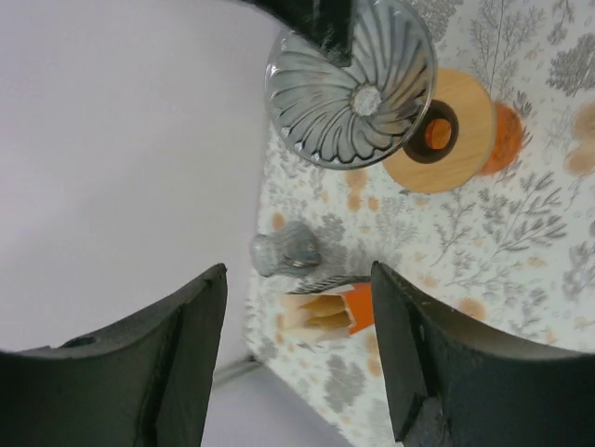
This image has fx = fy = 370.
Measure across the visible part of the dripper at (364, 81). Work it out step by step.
True size: about 11.3 cm
Edges: (274, 127), (433, 47)
Size in pixels = sqrt((433 - 274)^2 + (127 - 47)^2) = 178 px
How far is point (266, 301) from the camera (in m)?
0.813
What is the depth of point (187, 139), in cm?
64.1
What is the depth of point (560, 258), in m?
0.406
